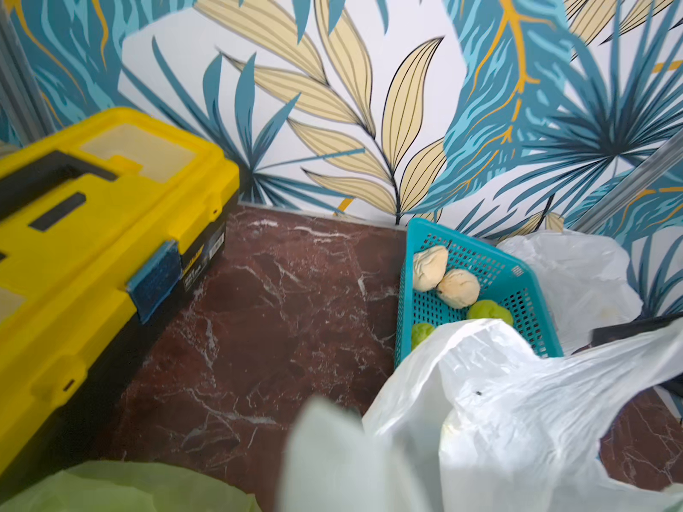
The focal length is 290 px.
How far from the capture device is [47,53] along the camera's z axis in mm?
387

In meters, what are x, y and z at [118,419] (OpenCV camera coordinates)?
(-0.244, 0.168, 0.314)

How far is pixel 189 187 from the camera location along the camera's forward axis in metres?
0.309

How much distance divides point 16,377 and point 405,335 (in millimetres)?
352

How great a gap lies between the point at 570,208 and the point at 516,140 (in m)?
0.321

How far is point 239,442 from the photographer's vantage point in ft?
1.102

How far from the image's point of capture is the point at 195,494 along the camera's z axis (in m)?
0.242

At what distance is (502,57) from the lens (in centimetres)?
48.0

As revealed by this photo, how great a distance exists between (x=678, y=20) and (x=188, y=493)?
91.6cm

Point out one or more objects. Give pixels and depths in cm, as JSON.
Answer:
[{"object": "yellow toolbox", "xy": [65, 221], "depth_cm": 24.2}]

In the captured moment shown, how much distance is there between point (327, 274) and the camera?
52.6 centimetres

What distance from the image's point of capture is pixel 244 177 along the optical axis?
56.4cm

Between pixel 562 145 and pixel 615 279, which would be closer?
pixel 615 279

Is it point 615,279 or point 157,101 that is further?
point 615,279

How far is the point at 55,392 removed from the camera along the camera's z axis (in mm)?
202

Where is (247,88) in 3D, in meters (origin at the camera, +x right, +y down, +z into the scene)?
(-0.149, -0.250, 0.455)

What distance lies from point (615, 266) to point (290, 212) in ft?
2.187
